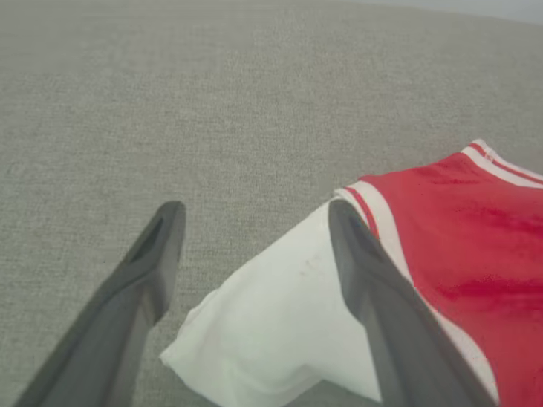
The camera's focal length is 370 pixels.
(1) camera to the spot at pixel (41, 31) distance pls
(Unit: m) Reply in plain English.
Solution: The scene depth at the spot at pixel (41, 31) is 0.284 m.
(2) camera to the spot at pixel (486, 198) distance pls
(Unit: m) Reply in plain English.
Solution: The scene depth at the spot at pixel (486, 198) is 0.209 m.
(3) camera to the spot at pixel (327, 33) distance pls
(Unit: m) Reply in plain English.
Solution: The scene depth at the spot at pixel (327, 33) is 0.315 m.
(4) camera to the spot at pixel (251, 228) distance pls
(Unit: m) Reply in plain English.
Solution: The scene depth at the spot at pixel (251, 228) is 0.199 m.
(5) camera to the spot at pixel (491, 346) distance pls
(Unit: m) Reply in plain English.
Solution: The scene depth at the spot at pixel (491, 346) is 0.174 m.
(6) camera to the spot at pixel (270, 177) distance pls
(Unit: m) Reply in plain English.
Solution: The scene depth at the spot at pixel (270, 177) is 0.218 m.
